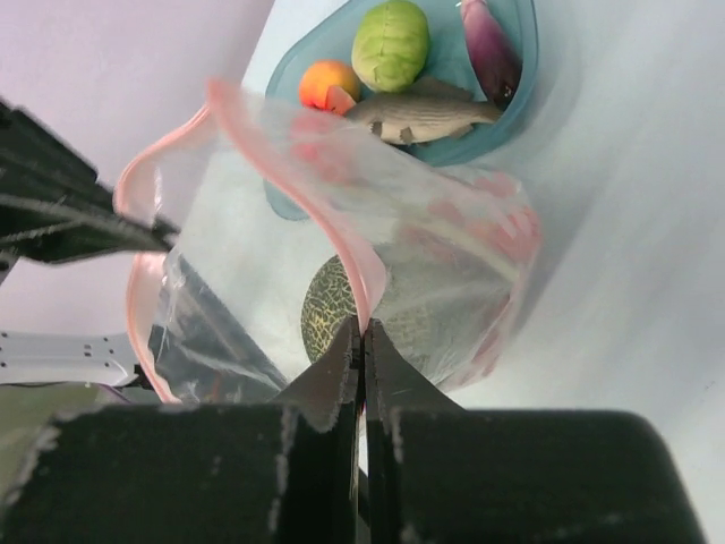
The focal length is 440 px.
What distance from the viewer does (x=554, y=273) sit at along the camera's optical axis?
0.415m

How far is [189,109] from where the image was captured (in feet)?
2.688

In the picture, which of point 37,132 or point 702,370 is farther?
point 702,370

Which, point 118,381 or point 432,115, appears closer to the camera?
point 432,115

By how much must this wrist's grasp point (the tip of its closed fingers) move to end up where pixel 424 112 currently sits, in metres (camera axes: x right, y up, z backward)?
(0.062, 0.181, -0.329)

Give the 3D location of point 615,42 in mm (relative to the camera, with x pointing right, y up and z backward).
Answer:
(227, 205, -408)

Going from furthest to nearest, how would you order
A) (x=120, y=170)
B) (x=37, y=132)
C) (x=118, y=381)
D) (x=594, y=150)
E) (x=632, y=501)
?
(x=120, y=170)
(x=118, y=381)
(x=594, y=150)
(x=37, y=132)
(x=632, y=501)

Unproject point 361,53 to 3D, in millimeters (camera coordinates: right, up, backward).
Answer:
(-6, 235, -496)

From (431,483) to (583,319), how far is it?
1.335ft

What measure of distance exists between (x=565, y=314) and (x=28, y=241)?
0.397m

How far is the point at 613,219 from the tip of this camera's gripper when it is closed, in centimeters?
32.7

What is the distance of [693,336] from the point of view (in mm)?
342

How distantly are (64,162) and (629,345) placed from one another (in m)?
0.408

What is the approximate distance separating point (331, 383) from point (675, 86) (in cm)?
42.6

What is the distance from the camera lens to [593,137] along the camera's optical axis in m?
0.409

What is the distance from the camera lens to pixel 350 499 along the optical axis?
0.068 metres

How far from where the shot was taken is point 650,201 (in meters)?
0.373

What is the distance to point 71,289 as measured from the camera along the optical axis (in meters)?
0.858

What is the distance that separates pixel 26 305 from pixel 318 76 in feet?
2.304

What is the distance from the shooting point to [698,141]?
0.359 metres

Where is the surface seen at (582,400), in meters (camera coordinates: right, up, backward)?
(0.187, -0.116, -0.386)

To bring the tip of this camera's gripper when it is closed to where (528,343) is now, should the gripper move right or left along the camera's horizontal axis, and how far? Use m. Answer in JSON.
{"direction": "right", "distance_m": 0.153}

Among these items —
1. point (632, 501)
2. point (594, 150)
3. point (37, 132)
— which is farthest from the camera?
point (594, 150)

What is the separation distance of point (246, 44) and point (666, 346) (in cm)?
81.0

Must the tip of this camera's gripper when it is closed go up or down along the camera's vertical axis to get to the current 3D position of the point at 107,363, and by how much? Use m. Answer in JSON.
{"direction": "down", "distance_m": 0.110}

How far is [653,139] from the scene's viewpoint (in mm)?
378
